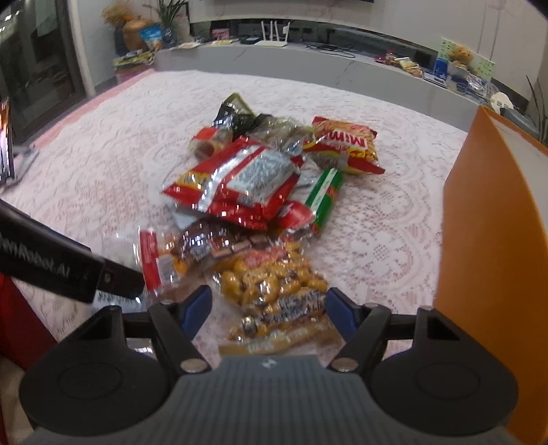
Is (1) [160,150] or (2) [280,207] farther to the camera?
(1) [160,150]

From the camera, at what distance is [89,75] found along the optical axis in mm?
1726

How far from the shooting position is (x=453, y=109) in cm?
105.7

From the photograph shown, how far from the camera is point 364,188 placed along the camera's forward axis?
25.6cm

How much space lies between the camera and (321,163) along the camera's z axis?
0.851 feet

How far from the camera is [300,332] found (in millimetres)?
151

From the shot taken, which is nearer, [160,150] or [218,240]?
[218,240]

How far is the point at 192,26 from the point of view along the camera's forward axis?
5.124 feet

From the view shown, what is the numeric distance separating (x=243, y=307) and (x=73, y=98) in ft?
9.532

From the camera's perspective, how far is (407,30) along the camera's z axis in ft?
3.398

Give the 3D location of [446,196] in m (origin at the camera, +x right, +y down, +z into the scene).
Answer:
(0.200, -0.039, 0.240)

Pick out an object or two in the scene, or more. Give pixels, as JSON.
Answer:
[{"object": "brown teddy bear", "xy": [460, 54]}, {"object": "white lace tablecloth", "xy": [102, 164]}]

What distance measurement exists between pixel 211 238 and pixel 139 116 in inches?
13.93

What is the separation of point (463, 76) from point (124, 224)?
172.1cm

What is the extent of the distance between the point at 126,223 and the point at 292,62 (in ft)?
4.977

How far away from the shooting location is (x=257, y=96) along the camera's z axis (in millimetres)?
422

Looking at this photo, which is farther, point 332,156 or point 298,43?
point 298,43

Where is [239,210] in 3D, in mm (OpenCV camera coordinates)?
(-22, -15, 183)
